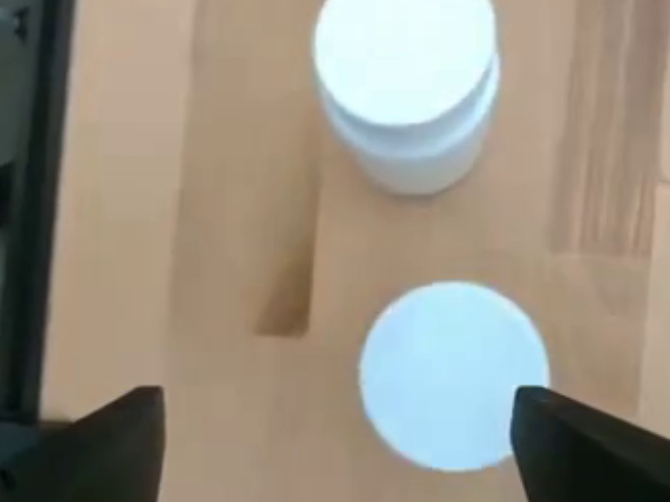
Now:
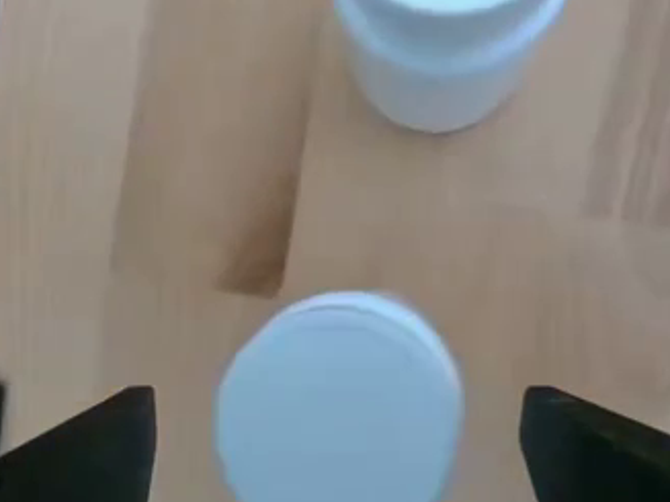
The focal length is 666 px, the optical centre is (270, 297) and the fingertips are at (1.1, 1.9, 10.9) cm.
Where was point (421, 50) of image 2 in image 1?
[395, 145]
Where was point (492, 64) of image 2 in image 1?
[453, 147]
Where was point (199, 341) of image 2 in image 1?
[243, 377]
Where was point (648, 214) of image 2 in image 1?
[600, 246]
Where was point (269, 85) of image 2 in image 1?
[286, 166]
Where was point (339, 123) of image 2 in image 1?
[344, 193]
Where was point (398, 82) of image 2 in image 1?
[384, 166]
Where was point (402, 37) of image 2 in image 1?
[379, 139]
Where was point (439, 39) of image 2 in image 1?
[406, 138]
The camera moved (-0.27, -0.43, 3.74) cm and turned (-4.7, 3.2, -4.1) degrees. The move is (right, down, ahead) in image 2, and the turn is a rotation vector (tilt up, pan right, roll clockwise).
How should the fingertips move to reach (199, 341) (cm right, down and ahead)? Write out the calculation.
Same point in image 1: (243, 377)
Lens distortion: small
Corrected for the turn = (243, 377) rotated by (4.7, -3.2, 4.1) degrees = (202, 319)
Disparity in y = 319 - 341 = -22 px
Pixels from centre = 319 - 297 = 22 px
Depth = (focal length · move down - pixels from centre · move ahead) / disparity = (666 · (-0.43) - 22 · 3.74) / (-22) = (-286.38 - 82.28) / (-22) = -368.66 / (-22) = 16.8 cm
Right of the camera = (x - centre x) · depth / focal length = (199 - 270) · 16.8 / 666 = -1.8 cm
Down from the camera = (y - centre y) · depth / focal length = (341 - 297) · 16.8 / 666 = 1.1 cm
From the fingertips = (right, down, depth) - fingertips = (-1.8, 1.1, 16.8) - (1.1, 1.9, 10.9) = (-2.9, -0.8, 5.9) cm
Is that point where the fingertips would close? no
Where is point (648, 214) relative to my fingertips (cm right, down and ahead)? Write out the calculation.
Same point in image 1: (600, 246)
Lens distortion: small
Corrected for the turn = (600, 246) rotated by (4.7, -3.2, 4.1) degrees = (562, 215)
Disparity in x = 562 - 648 = -86 px
Pixels from centre = 562 - 270 = 292 px
Depth = (focal length · move right - pixels from centre · move ahead) / disparity = (666 · (-0.27) - 292 · 3.74) / (-86) = (-179.82 - 1092.08) / (-86) = -1271.9 / (-86) = 14.8 cm
Right of the camera = (x - centre x) · depth / focal length = (648 - 270) · 14.8 / 666 = 8.4 cm
Down from the camera = (y - centre y) · depth / focal length = (214 - 297) · 14.8 / 666 = -1.8 cm
From the fingertips = (right, down, depth) - fingertips = (8.4, -1.8, 14.8) - (1.1, 1.9, 10.9) = (7.3, -3.7, 3.9) cm
Is that point where the fingertips would close? no
